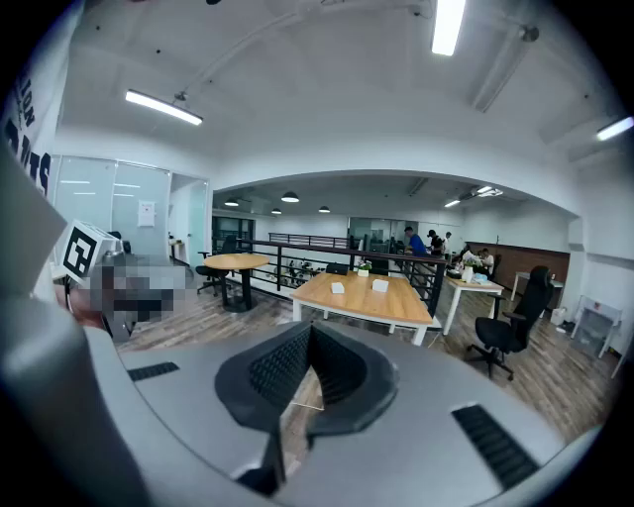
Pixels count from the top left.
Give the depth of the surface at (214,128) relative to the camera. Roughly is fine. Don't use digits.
two hundred forty-three centimetres
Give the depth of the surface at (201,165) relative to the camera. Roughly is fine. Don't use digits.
two hundred sixty-eight centimetres
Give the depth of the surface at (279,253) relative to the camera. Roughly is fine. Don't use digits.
two hundred sixty-four centimetres
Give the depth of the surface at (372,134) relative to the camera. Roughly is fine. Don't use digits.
one hundred seventy-nine centimetres
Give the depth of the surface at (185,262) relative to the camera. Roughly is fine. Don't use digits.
three hundred sixty-six centimetres
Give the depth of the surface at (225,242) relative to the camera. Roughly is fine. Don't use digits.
two hundred eighty-seven centimetres
